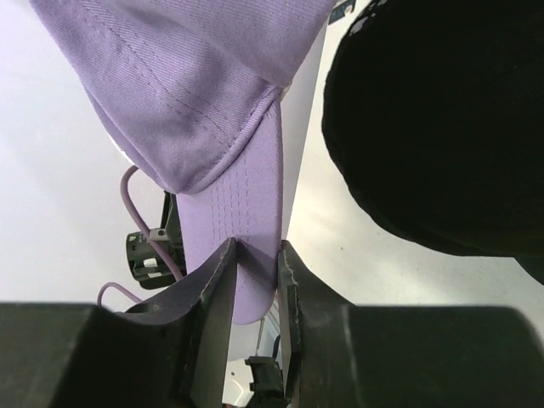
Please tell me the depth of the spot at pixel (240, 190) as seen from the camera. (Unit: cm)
13.6
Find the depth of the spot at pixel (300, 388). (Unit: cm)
7.3
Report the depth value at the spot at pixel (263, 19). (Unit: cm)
9.8
